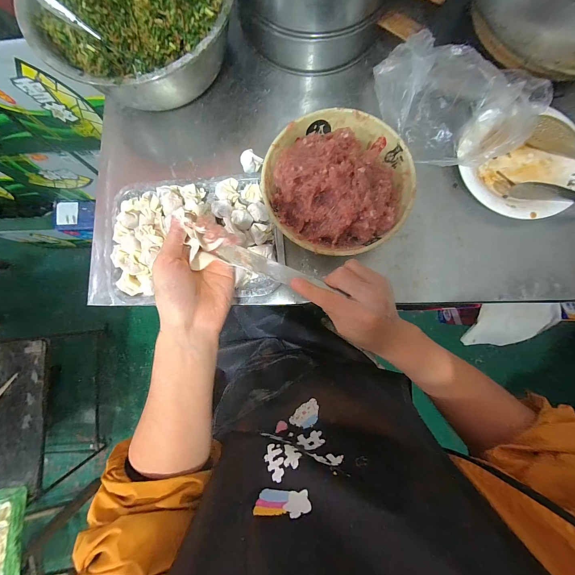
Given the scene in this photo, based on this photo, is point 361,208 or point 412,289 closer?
point 361,208

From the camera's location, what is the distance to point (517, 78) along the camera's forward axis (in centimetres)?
32.1

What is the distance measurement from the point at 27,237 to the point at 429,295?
1412 mm

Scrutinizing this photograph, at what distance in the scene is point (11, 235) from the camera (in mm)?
1003

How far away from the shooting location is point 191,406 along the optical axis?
245 mm

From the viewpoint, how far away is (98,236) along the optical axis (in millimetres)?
404

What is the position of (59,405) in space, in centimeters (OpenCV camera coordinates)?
(-98.9, 50.9, 113.6)

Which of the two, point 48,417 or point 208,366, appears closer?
point 208,366

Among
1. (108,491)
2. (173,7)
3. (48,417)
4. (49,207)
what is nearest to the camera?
(108,491)

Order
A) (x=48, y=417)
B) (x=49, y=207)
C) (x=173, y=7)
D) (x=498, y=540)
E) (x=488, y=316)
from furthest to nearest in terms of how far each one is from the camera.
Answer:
(x=48, y=417) → (x=49, y=207) → (x=488, y=316) → (x=173, y=7) → (x=498, y=540)

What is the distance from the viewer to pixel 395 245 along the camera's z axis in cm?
39.1

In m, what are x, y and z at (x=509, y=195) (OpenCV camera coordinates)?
(0.312, -0.131, 0.369)

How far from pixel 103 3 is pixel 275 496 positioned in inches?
24.12

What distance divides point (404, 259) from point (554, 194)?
20.3 cm

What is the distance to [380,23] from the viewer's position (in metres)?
0.36

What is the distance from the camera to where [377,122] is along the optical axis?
1.099ft

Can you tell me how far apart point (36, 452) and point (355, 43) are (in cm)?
133.5

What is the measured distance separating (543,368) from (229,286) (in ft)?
3.76

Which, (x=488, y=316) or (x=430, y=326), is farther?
(x=430, y=326)

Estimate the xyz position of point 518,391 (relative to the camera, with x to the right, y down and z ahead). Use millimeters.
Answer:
(838, 373, 976)

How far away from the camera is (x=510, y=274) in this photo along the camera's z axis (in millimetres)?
377

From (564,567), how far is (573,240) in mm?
397

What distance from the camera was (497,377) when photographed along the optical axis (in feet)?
3.22
